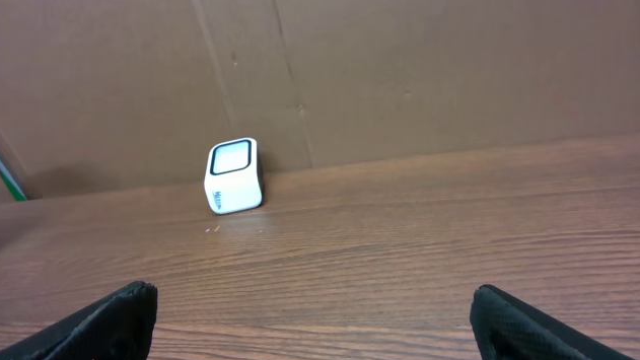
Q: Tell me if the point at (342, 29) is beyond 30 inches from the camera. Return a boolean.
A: false
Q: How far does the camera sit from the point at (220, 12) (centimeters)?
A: Depth: 55.6 centimeters.
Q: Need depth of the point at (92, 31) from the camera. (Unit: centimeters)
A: About 61.9 centimeters.
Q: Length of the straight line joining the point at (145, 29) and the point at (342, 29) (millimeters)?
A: Approximately 365 millimeters.
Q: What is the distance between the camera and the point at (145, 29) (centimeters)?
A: Depth: 59.6 centimeters.
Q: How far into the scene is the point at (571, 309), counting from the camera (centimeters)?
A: I'd say 27.5 centimeters.
